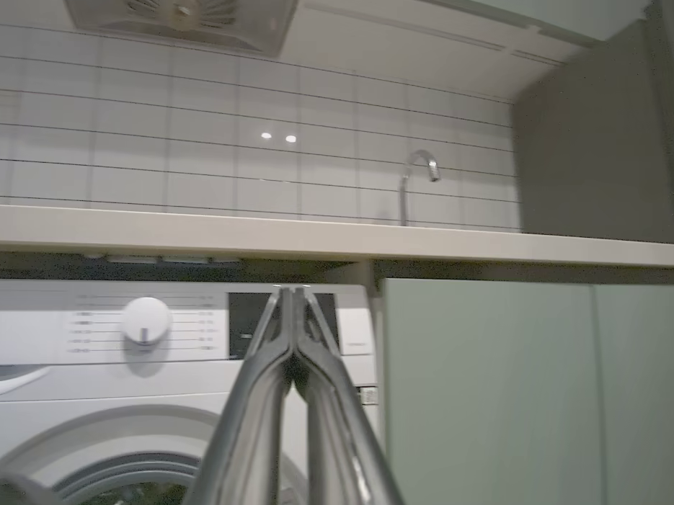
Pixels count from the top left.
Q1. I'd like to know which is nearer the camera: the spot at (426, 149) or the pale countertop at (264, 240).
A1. the pale countertop at (264, 240)

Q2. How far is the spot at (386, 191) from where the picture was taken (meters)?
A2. 1.006 m

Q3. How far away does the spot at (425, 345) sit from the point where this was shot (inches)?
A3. 18.8 in

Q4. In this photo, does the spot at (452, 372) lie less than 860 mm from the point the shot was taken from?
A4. yes

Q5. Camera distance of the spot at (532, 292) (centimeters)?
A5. 54.5 cm

